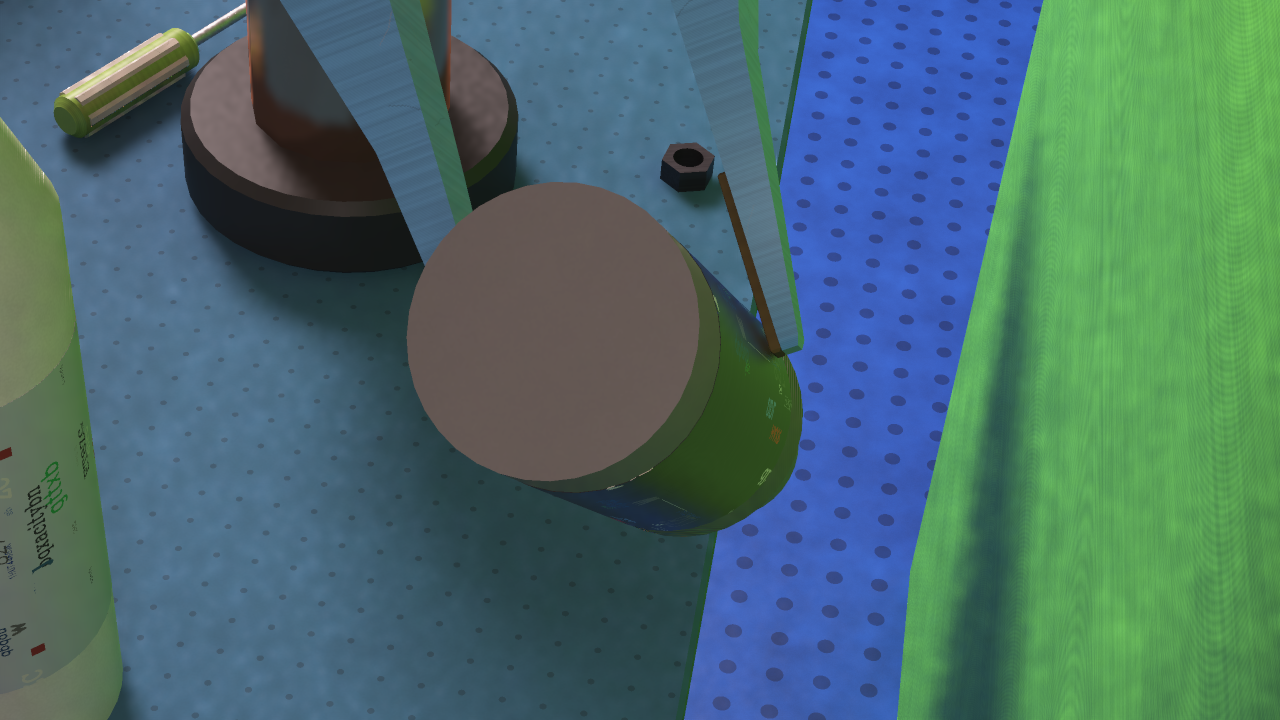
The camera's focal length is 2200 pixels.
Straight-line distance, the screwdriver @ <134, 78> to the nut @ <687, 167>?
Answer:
The actual distance between the screwdriver @ <134, 78> and the nut @ <687, 167> is close to 22.9 centimeters.
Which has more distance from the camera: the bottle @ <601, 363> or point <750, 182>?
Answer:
Measured from the camera, the farther of point <750, 182> and the bottle @ <601, 363> is point <750, 182>.
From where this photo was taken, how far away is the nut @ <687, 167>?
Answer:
From the lens, the nut @ <687, 167> is about 89.4 centimeters away.
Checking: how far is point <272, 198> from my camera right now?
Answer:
In this image, the depth of point <272, 198> is roughly 82.5 centimeters.
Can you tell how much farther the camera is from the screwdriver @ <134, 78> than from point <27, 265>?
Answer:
The distance from the camera to the screwdriver @ <134, 78> exceeds that to point <27, 265> by 34.7 centimeters.
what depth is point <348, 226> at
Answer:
In camera coordinates, point <348, 226> has a depth of 82.6 centimeters.
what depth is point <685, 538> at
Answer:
The camera's distance to point <685, 538> comes out to 75.8 centimeters.
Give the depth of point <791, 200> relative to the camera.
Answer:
The camera's distance to point <791, 200> comes out to 196.1 centimeters.
